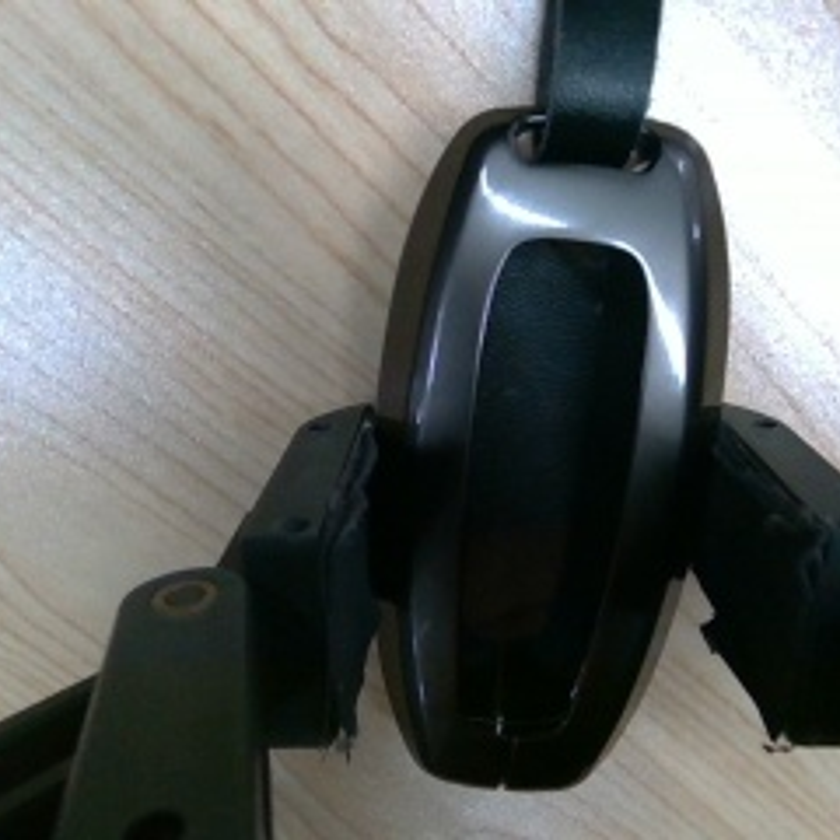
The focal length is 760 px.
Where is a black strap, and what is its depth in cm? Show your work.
Pixel: (600, 57)
Edge pixels: (542, 76), (650, 86)
Span in the image = √((650 − 542)² + (86 − 76)²) = 108 px
Actual span ≈ 1.1 cm
Depth = focal length × actual span / span in the image = 760 × 1.1 / 108 = 7.7 cm
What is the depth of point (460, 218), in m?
0.07
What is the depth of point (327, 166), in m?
0.10
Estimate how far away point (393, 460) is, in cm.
8.1
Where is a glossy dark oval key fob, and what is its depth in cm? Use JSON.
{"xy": [551, 435], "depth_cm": 7.9}
